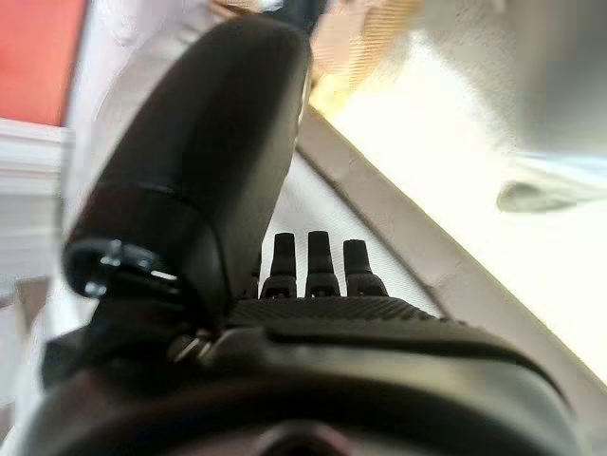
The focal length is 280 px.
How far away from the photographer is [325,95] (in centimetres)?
69.0

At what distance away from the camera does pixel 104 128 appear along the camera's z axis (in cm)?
59.9

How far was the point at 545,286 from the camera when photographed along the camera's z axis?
468 mm

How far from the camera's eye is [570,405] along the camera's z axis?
337 millimetres

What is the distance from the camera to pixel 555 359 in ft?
1.15

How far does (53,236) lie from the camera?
2814 mm

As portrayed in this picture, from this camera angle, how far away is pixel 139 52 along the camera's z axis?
610 millimetres

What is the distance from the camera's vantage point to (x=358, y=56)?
0.67m

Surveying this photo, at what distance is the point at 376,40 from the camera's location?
0.67 meters
